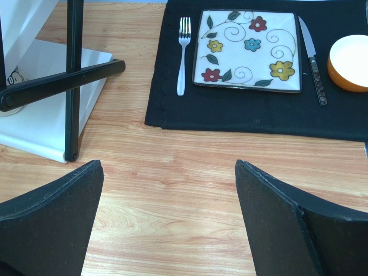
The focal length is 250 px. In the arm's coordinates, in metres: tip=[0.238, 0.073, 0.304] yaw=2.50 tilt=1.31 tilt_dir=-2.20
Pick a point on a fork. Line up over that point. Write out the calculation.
Fork: at (182, 55)
Where the gripper would land: (180, 219)
Offset right in the picture ≈ 0.013 m
Offset up in the picture ≈ 0.338 m
Picture right, in the arm's axes = (cos(yaw), sin(yaw)) = (cos(2.50), sin(2.50)) = (-0.801, 0.598)
Picture up, in the arm's axes = (-sin(yaw), cos(yaw)) = (-0.598, -0.801)
Move = offset right × picture right + offset up × picture up = 0.013 × (-0.801, 0.598) + 0.338 × (-0.598, -0.801) = (-0.213, -0.263) m
Goal = tip + move = (0.238, 0.073) + (-0.213, -0.263) = (0.025, -0.190) m
Length of the move = √((-0.213)² + (-0.263)²) = 0.338 m
Lined up before moving (within 0.02 m)? 0.338 ≥ 0.02, so no
